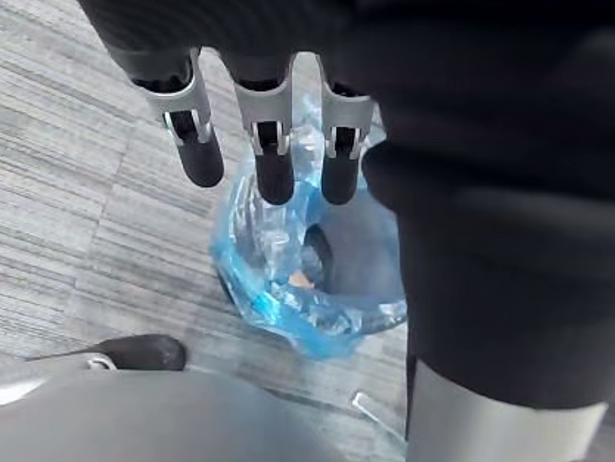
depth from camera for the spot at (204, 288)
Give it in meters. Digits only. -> 0.576
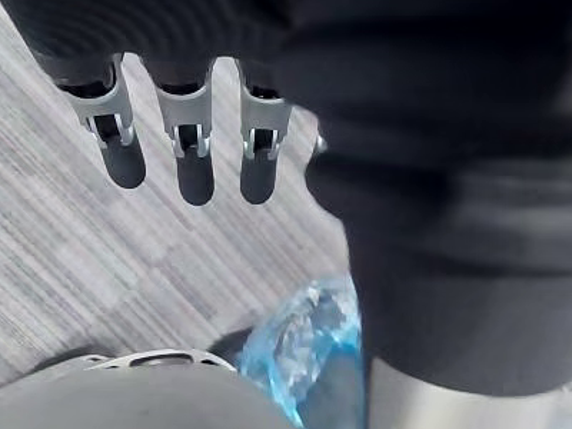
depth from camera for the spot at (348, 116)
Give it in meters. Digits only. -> 0.057
